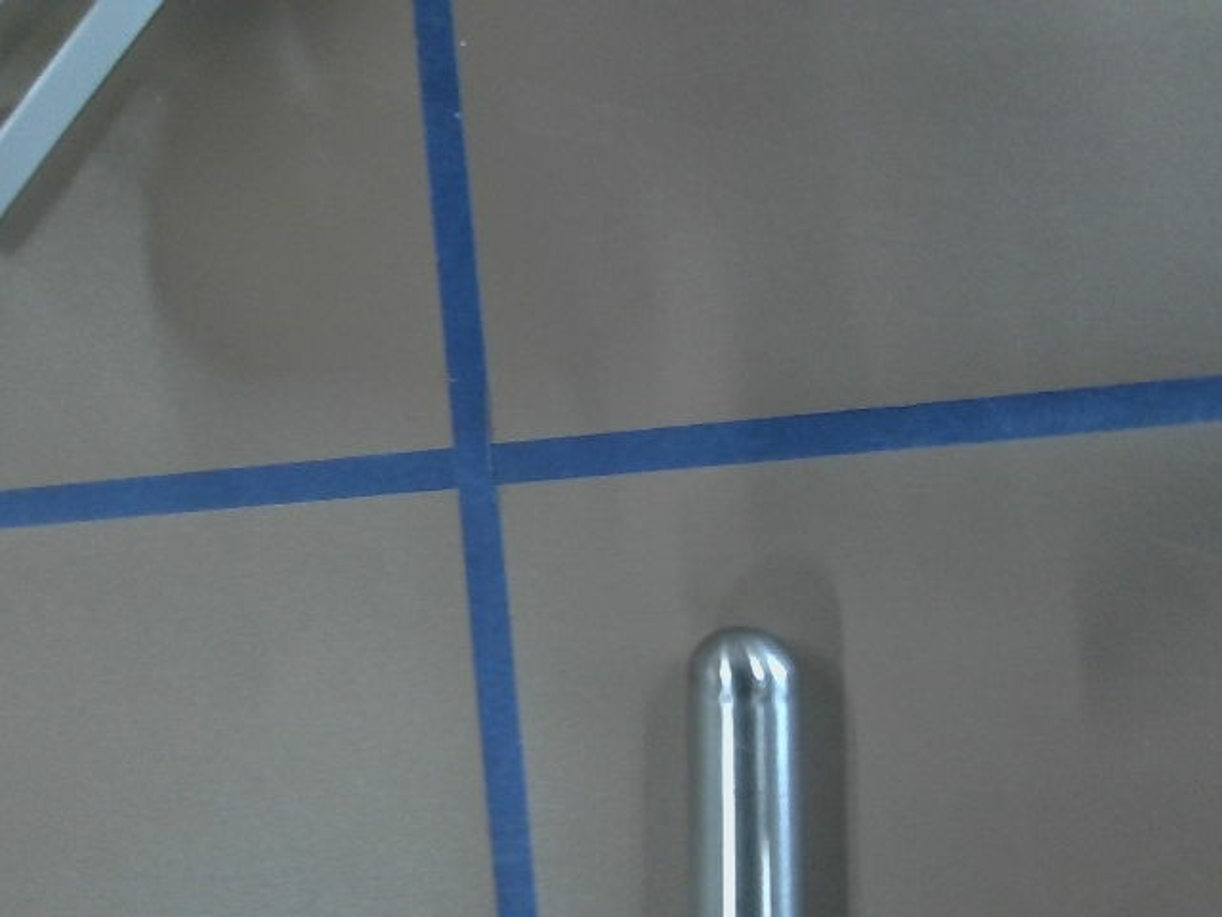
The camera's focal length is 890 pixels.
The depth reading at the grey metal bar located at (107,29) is 21.9 centimetres.
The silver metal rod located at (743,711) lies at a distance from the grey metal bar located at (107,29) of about 22.5 centimetres.
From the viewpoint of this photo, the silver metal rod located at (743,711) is 19.8 centimetres away.
